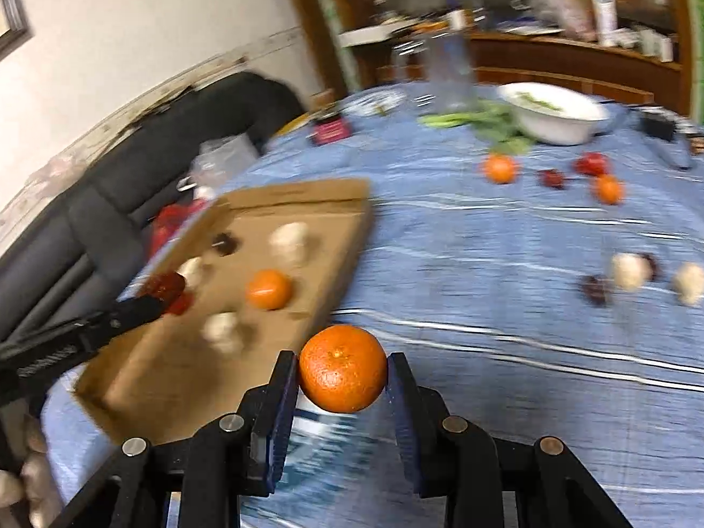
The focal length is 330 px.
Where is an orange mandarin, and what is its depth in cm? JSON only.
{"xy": [342, 368], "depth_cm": 10.6}
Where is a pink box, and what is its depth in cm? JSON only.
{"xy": [331, 129], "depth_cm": 47.5}
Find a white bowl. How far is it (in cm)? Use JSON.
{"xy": [553, 112], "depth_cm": 28.7}
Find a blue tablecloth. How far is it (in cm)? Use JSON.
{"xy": [531, 388], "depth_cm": 16.4}
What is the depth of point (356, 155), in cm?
42.6
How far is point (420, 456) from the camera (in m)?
0.07
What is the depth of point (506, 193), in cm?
29.5
